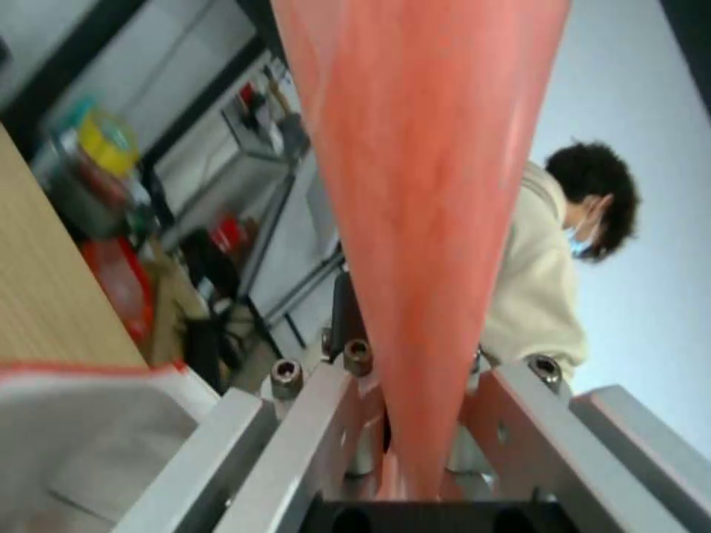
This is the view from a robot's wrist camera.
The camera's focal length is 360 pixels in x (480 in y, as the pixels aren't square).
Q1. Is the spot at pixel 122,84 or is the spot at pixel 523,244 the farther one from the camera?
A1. spot at pixel 122,84

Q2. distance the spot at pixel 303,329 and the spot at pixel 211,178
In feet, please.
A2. 4.0

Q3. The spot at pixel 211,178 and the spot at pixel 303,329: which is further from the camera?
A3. spot at pixel 303,329

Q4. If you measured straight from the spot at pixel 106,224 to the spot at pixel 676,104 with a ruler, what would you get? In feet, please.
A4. 10.3

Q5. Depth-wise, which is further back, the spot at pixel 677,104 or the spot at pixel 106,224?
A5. spot at pixel 677,104

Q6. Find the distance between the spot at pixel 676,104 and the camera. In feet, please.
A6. 7.7

